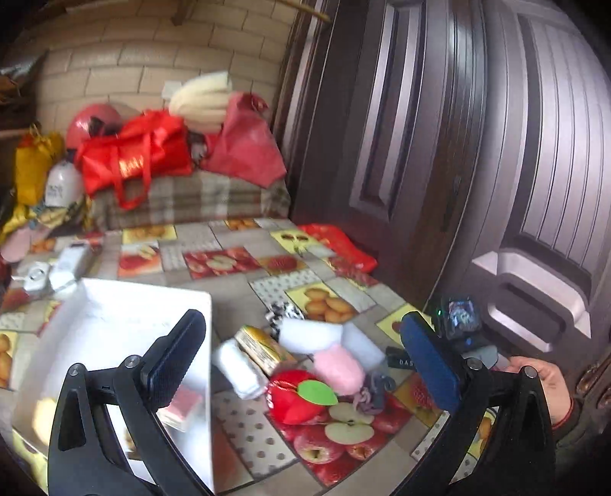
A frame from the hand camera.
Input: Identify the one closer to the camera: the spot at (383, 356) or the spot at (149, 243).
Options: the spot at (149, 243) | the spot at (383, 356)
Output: the spot at (383, 356)
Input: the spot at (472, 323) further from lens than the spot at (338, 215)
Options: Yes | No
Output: No
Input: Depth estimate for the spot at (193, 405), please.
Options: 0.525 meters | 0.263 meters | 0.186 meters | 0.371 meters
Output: 0.186 meters
